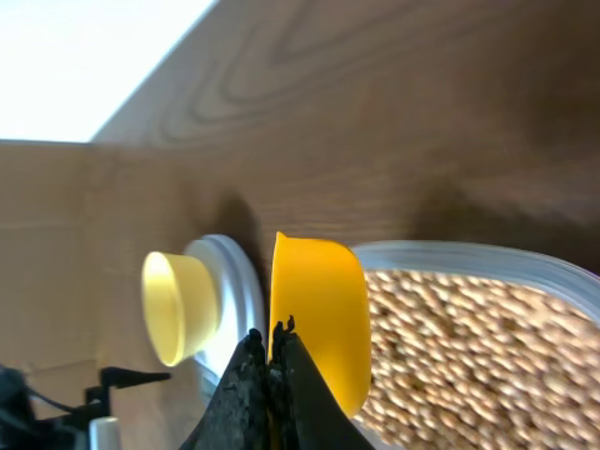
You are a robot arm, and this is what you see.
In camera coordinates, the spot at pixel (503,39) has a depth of 22.2 cm.
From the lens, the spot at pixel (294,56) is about 35.3 cm away.
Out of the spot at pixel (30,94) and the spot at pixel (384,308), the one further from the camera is the spot at pixel (30,94).
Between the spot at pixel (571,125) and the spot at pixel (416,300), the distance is 10.9 cm.
